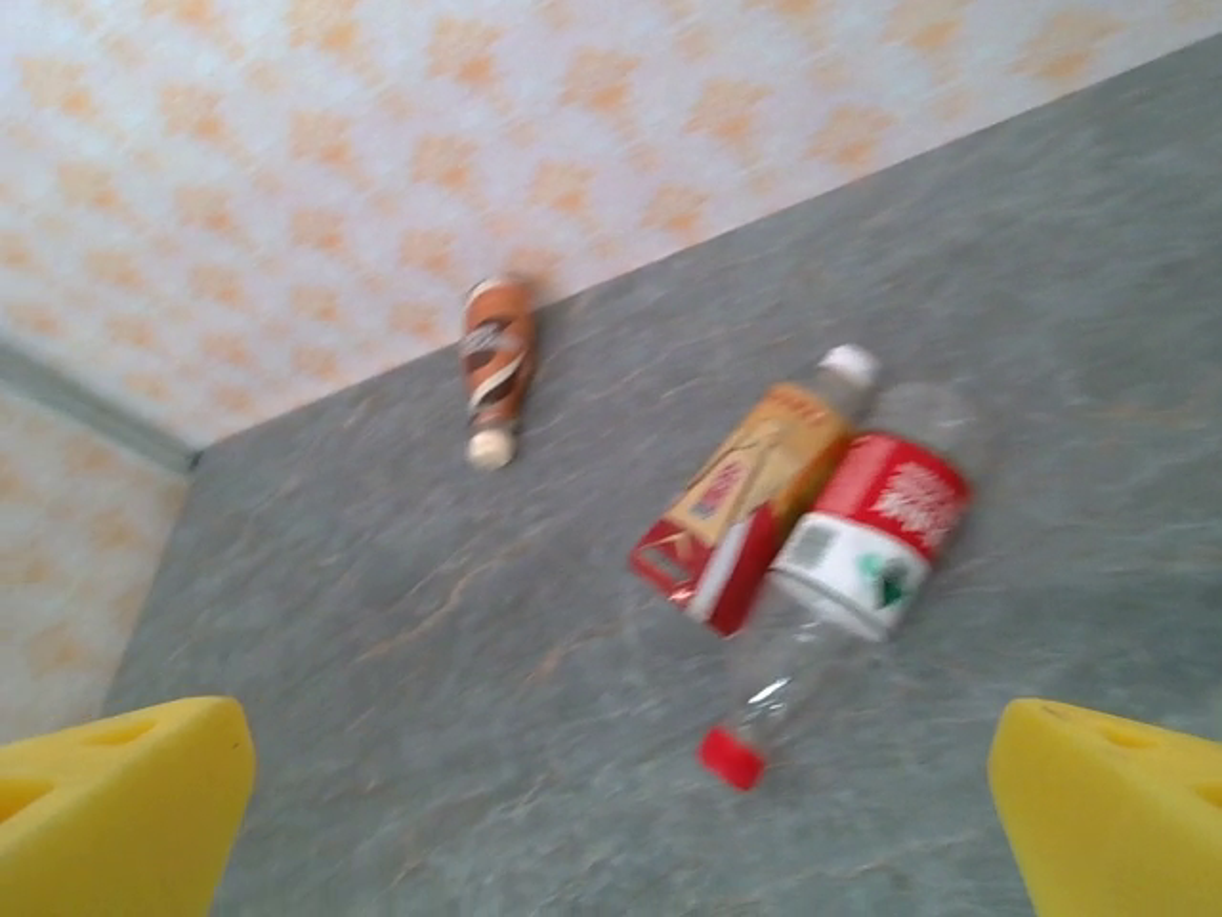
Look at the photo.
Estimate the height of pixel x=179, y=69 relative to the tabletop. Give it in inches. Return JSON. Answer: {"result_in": 12.2}
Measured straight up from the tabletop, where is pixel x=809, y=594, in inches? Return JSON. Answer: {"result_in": 2.2}
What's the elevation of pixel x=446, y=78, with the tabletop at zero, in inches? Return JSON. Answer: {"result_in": 8.3}
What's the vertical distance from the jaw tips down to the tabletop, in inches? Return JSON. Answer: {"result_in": 12.3}
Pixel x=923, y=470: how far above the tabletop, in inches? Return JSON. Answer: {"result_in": 2.1}
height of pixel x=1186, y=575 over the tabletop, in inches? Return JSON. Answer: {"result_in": 0.0}
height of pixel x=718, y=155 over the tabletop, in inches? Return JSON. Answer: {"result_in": 2.6}
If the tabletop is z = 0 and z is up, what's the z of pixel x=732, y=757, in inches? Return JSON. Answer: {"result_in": 1.8}
